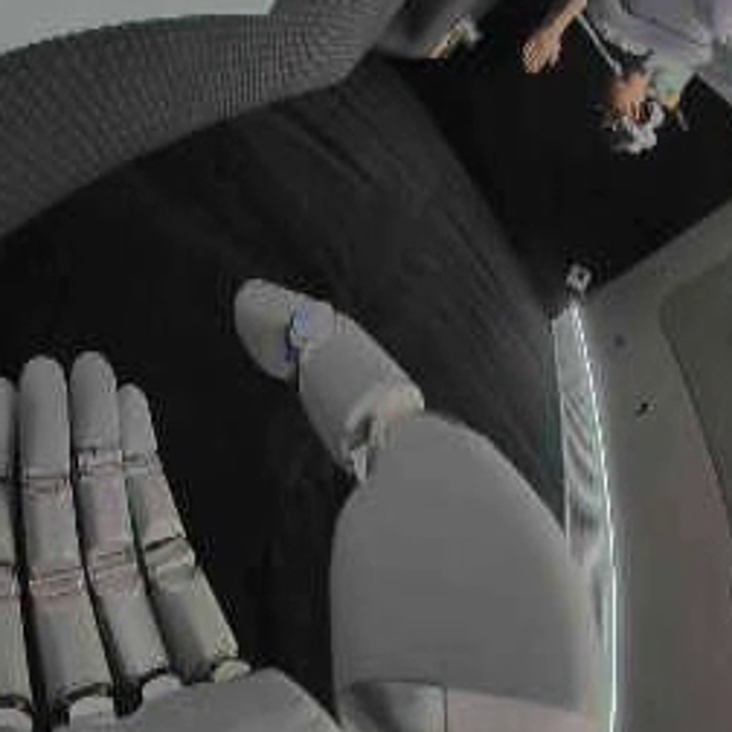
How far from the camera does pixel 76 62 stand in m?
0.159

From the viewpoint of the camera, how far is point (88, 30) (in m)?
0.151

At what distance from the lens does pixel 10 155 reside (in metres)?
0.150

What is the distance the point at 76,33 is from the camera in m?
0.145

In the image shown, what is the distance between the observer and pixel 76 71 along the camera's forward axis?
16.3 cm

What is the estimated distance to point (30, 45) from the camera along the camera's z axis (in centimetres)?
12.2
